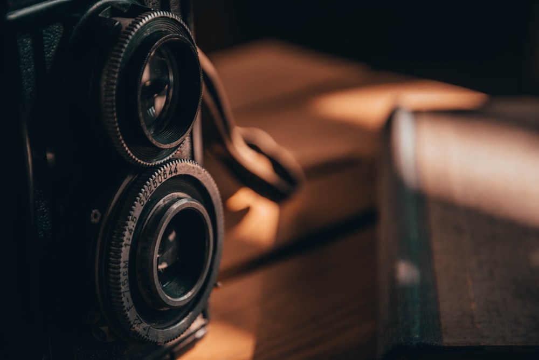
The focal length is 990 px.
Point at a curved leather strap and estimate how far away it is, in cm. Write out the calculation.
Location: (244, 144)
Edges: (198, 49), (287, 196)
Apparent span = sqrt((287 - 198)**2 + (196 - 49)**2) = 172 px
Real span ~ 6.8 cm
Distance from the camera = focal length * real span / apparent span = 990 * 6.8 / 172 = 39.1 cm
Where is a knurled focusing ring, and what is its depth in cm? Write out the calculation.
Location: (151, 87)
Edges: (142, 164), (159, 11)
Apparent span = sqrt((159 - 142)**2 + (164 - 11)**2) = 154 px
Real span ~ 3.9 cm
Distance from the camera = focal length * real span / apparent span = 990 * 3.9 / 154 = 25.1 cm
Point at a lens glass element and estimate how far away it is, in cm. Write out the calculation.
Location: (156, 89)
Edges: (151, 134), (161, 46)
Apparent span = sqrt((161 - 151)**2 + (134 - 46)**2) = 89 px
Real span ~ 2.3 cm
Distance from the camera = focal length * real span / apparent span = 990 * 2.3 / 89 = 25.6 cm
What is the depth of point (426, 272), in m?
0.305
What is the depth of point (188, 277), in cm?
27.5
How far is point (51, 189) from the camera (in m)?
0.238
